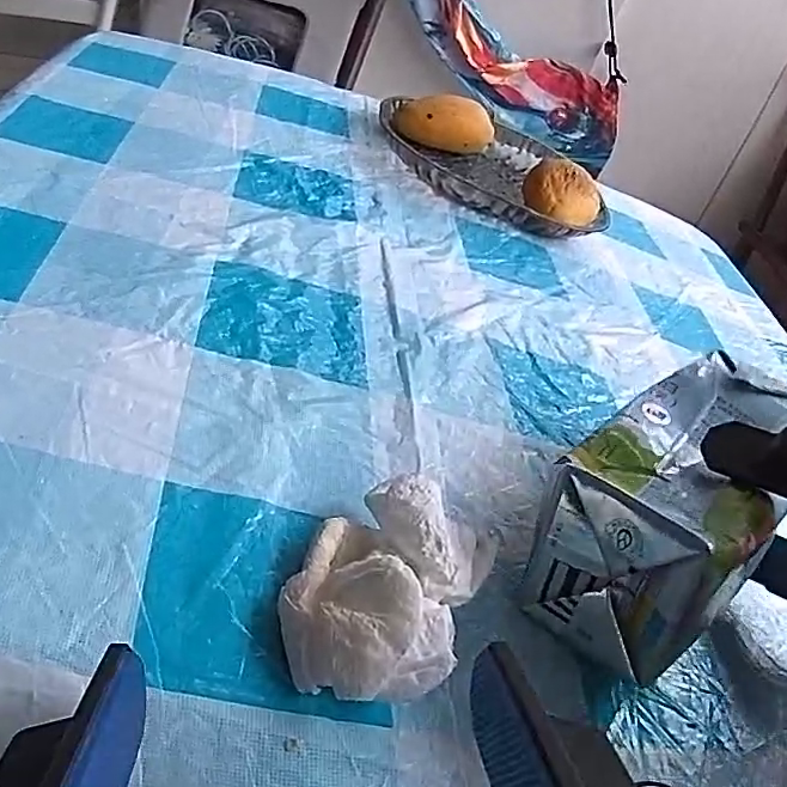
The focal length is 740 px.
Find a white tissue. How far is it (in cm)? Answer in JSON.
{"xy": [365, 616], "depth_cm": 14.6}
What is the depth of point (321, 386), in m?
0.220
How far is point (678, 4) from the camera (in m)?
1.024
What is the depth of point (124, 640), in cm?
14.2
